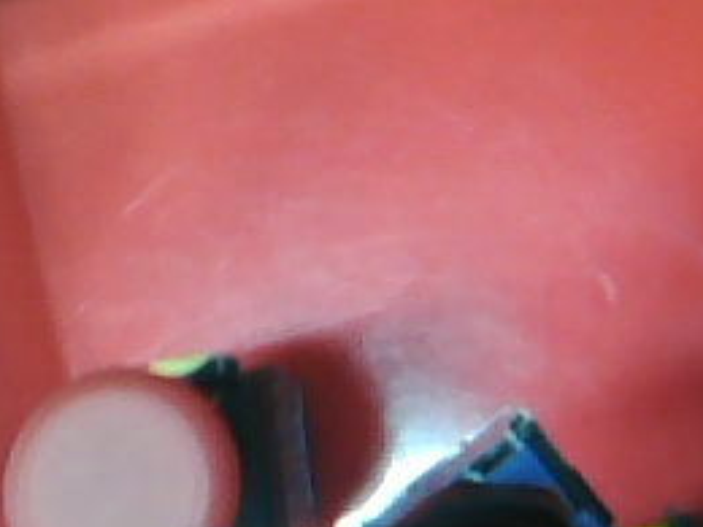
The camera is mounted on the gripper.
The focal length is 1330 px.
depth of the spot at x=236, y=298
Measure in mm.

294 millimetres

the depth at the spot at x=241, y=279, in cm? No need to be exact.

29 centimetres

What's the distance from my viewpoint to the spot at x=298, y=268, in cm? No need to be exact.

29 centimetres

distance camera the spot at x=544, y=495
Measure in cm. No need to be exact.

12 centimetres

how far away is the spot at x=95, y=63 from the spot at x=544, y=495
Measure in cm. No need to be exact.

21 centimetres

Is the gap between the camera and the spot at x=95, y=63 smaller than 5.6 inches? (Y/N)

N

